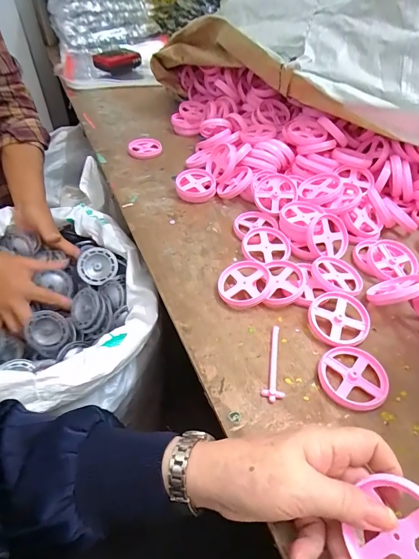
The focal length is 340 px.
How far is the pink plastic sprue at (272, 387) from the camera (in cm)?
34.7
